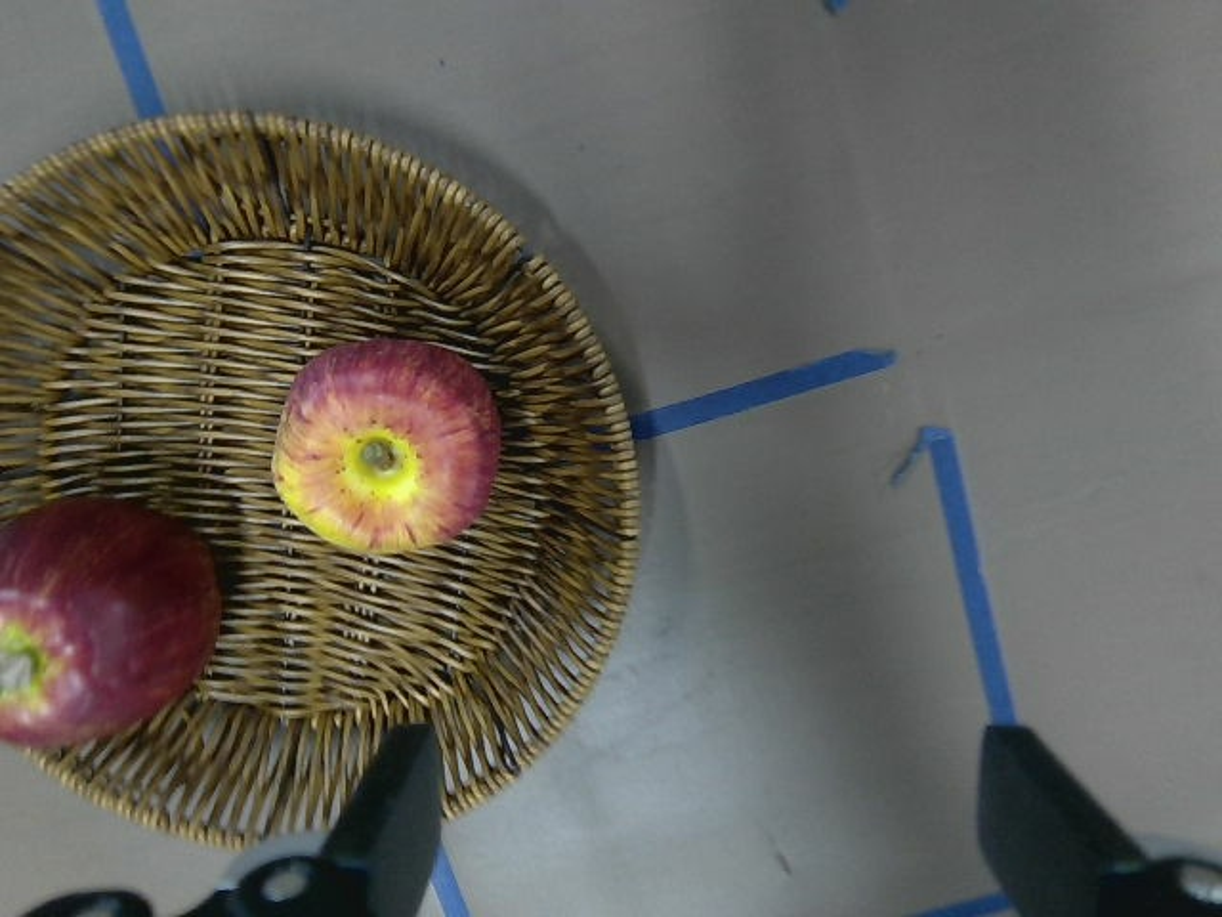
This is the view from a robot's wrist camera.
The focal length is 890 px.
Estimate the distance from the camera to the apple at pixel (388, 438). 0.279 metres
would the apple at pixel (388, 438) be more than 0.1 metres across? No
